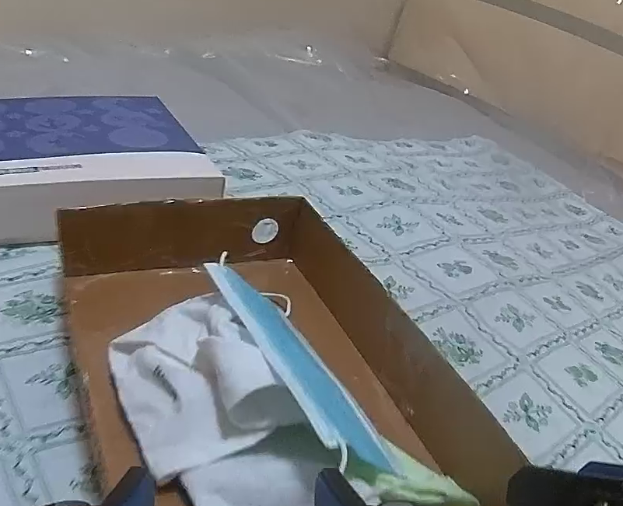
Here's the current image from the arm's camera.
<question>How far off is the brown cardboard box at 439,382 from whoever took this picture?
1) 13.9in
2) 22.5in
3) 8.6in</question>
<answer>1</answer>
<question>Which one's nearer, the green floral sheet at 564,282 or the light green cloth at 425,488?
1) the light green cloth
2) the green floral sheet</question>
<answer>1</answer>
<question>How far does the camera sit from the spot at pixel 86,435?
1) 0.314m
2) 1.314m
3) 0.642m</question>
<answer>1</answer>
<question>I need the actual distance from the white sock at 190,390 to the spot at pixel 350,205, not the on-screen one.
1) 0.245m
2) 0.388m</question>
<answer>2</answer>
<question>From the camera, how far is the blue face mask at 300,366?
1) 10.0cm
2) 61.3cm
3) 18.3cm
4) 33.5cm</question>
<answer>4</answer>
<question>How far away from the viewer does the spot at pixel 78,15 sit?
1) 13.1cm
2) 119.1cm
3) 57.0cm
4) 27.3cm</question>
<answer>2</answer>
